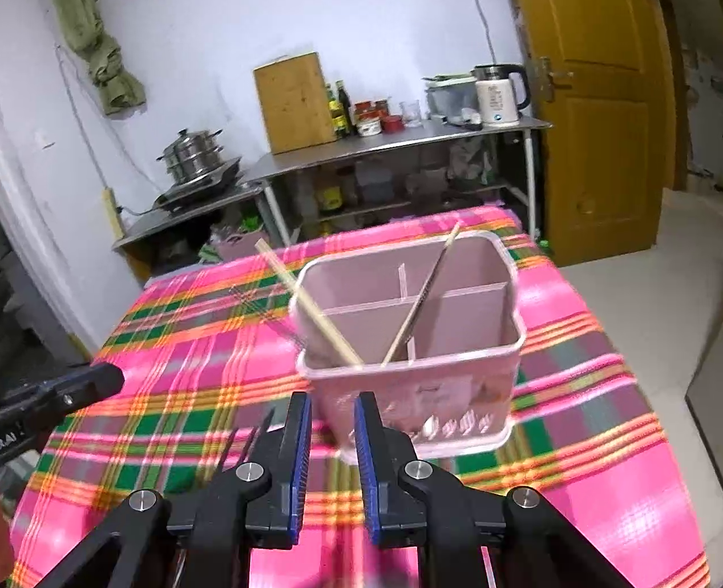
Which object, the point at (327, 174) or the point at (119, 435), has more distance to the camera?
That would be the point at (327, 174).

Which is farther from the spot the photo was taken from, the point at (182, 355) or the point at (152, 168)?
The point at (152, 168) is farther.

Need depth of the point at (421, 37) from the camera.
The point at (421, 37) sits about 128 cm away.

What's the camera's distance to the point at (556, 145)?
Close to 120 cm.

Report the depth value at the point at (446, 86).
The point at (446, 86) sits about 122 cm away.

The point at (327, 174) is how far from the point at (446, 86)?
It comes to 66 cm.

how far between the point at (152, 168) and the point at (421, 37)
My estimate is 149 cm.

